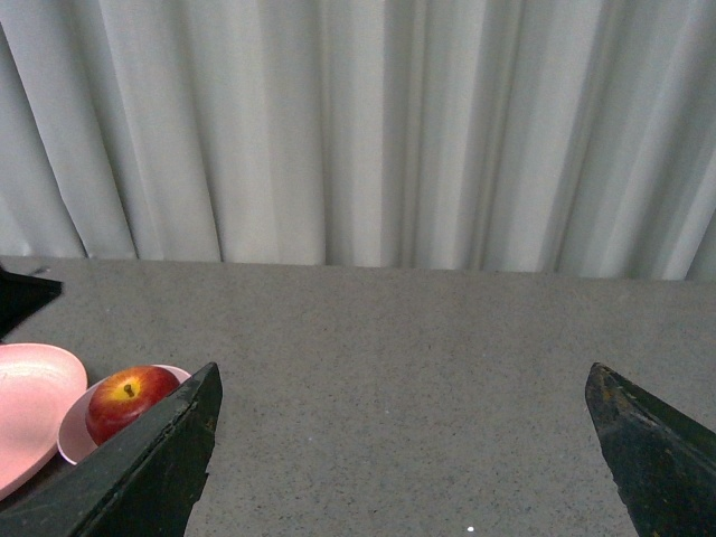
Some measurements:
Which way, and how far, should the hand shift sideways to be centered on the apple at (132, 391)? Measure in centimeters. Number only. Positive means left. 20.6
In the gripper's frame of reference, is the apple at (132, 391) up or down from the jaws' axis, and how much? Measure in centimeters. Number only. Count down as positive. 21.2
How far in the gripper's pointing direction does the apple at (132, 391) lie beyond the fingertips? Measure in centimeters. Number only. 20.7
